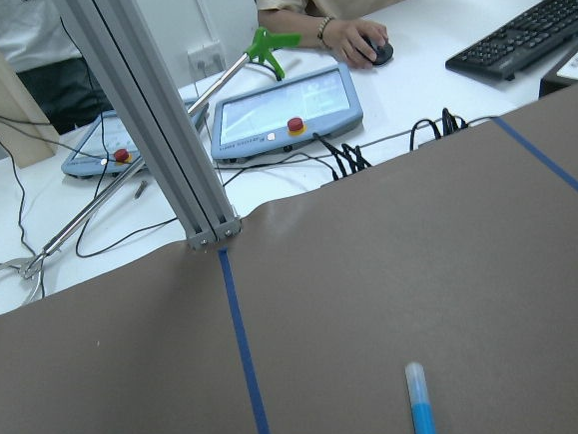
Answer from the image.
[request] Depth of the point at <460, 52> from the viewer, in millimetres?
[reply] 924
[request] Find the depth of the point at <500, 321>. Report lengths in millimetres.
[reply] 418
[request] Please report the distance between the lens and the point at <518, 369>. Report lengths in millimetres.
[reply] 384
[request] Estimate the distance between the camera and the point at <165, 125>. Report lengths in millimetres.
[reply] 473
